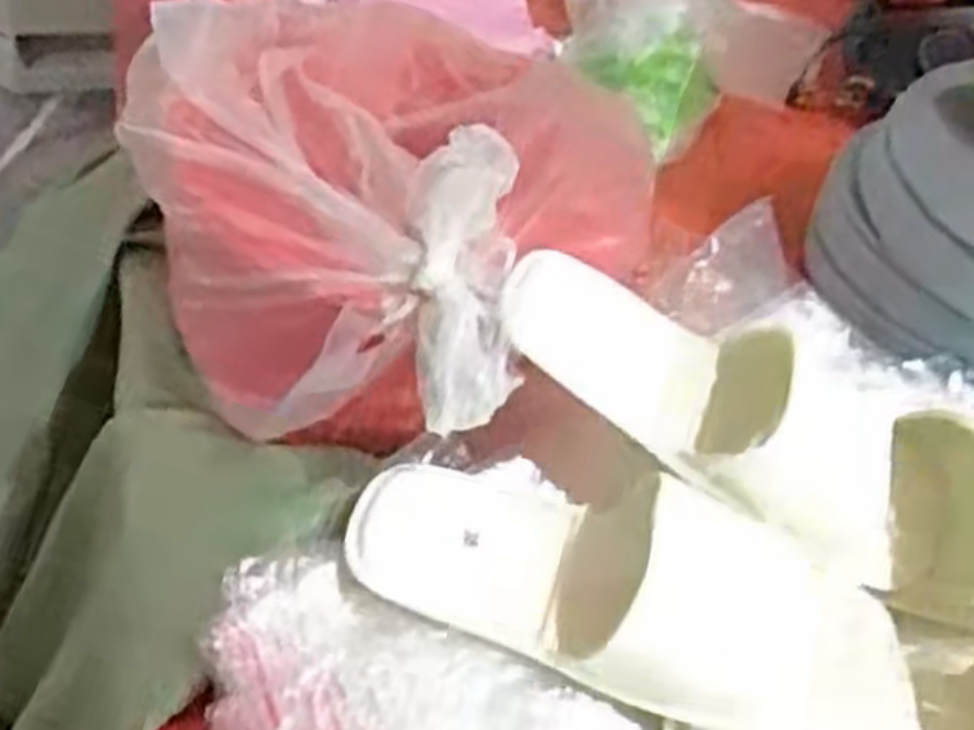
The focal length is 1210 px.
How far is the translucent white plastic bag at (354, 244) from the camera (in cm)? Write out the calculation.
Opposite edges: (134, 171), (656, 171)
Real span ≈ 29.9 cm
Apparent span = 656 - 134 = 522 px
Depth = focal length × real span / apparent span = 1210 × 29.9 / 522 = 69.3 cm
